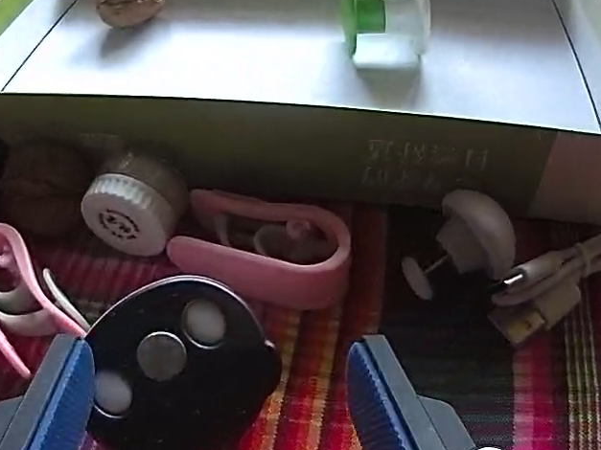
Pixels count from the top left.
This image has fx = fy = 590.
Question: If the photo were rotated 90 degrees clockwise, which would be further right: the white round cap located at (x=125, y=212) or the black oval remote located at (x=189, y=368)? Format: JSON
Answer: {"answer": "the white round cap"}

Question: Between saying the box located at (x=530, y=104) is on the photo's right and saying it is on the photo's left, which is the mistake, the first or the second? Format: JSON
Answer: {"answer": "the second"}

